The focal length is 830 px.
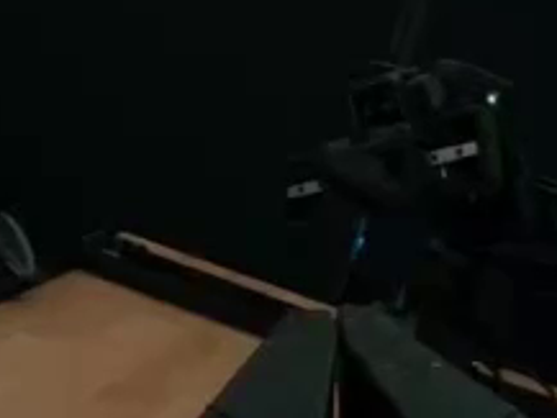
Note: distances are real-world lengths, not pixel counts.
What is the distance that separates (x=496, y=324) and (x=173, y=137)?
30.51 inches

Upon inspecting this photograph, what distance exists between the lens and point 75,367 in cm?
61.5

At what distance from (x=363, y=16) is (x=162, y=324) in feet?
2.436

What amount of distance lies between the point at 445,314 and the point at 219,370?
222 millimetres

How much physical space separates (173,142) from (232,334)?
2.188 feet

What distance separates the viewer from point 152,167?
1.407 metres

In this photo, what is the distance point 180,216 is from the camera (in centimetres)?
140.8

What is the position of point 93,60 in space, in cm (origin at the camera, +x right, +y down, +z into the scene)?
(-31.7, -25.5, 141.1)

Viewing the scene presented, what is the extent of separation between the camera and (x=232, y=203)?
139.0 cm

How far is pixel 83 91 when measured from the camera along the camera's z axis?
55.92 inches

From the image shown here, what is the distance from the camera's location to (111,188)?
56.15 inches

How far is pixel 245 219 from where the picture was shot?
4.561 ft

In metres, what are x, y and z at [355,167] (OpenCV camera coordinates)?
(0.056, -0.031, 0.618)

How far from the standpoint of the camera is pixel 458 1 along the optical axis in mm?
1326

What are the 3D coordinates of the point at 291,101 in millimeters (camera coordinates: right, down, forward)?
(19, -176, 1358)

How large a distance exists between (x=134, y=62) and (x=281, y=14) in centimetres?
26.1

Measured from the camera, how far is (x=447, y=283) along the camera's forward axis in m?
0.762

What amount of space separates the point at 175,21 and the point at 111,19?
0.115 m
